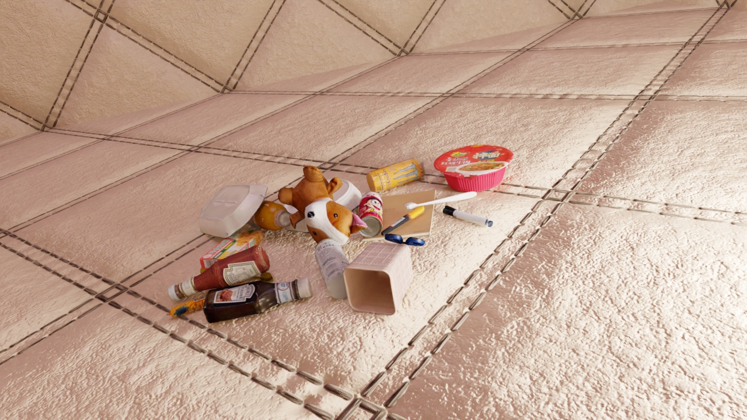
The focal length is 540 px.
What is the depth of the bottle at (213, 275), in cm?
107.2
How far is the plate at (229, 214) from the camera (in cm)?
130.8
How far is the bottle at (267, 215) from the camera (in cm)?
126.3
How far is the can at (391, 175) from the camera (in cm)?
138.5
